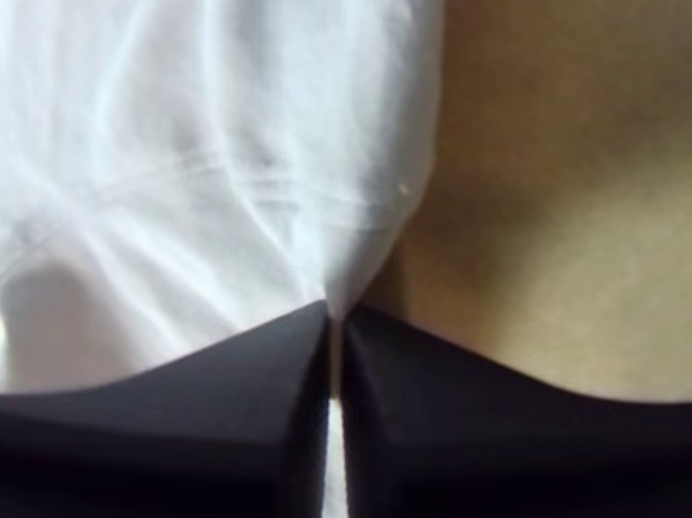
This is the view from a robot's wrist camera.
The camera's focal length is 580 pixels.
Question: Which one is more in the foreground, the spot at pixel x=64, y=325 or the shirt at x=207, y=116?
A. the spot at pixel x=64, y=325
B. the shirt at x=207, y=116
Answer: B

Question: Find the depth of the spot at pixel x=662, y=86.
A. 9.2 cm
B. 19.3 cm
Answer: A

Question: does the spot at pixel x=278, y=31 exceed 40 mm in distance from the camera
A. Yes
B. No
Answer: A

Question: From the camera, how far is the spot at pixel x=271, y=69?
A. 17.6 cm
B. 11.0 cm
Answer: B

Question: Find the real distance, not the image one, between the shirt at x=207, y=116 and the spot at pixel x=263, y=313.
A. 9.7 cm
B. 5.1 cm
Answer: B

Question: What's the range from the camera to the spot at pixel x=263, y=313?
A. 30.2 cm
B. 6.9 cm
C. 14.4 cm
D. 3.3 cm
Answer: C

